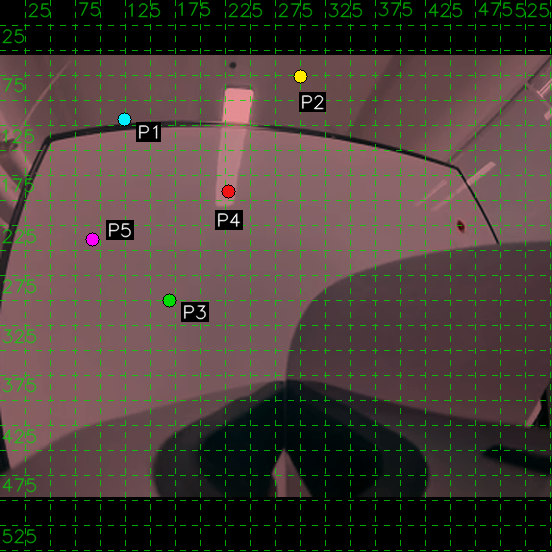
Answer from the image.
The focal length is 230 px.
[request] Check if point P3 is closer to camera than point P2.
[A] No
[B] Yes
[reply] B
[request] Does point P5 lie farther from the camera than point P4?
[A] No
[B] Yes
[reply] A
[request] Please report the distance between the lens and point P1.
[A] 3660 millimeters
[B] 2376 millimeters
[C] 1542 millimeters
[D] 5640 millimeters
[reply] C
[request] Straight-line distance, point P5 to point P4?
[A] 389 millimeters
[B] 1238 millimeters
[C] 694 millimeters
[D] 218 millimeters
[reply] D
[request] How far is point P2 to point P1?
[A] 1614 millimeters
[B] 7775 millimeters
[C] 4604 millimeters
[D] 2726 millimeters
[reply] A
